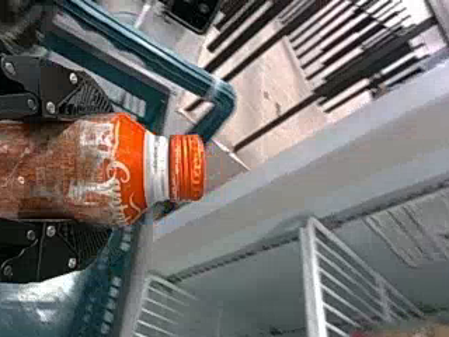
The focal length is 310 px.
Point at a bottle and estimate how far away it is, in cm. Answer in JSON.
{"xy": [86, 170], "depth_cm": 14.5}
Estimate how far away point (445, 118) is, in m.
0.24
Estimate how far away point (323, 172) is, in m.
0.30
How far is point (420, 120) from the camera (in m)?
0.24
